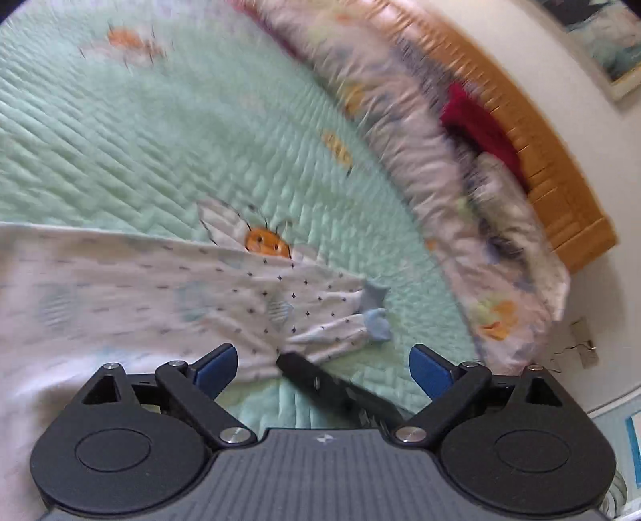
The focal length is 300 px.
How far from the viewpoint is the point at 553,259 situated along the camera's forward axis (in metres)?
0.547

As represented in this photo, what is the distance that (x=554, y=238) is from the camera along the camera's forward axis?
77.8cm

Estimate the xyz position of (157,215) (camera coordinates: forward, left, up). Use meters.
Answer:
(0.228, 0.144, 0.053)

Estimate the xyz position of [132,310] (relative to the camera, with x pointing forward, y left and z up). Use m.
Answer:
(0.178, 0.134, -0.024)

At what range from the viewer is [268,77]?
540 mm

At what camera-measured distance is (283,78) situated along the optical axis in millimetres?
588

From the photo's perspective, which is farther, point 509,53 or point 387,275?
point 509,53

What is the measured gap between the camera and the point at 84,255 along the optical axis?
0.166 metres

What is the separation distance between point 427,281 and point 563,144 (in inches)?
29.89

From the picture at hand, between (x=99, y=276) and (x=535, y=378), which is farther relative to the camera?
(x=99, y=276)

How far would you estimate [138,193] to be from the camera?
0.728 ft

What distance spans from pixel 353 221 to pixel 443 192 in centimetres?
21.1

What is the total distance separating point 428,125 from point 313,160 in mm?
271

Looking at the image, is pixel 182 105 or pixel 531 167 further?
pixel 531 167

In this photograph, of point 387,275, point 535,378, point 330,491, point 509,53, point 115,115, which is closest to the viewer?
point 330,491

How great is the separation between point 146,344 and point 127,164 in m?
0.173

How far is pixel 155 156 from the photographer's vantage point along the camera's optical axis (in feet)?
0.829

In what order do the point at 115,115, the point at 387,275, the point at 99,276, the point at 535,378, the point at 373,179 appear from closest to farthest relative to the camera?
the point at 535,378, the point at 99,276, the point at 115,115, the point at 387,275, the point at 373,179

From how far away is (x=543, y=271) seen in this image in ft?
1.735

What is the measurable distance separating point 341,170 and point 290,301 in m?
0.323

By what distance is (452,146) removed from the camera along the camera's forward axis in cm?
52.5

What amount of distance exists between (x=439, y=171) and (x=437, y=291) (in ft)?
0.757

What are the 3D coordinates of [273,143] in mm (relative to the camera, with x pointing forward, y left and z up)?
(409, 76, 196)
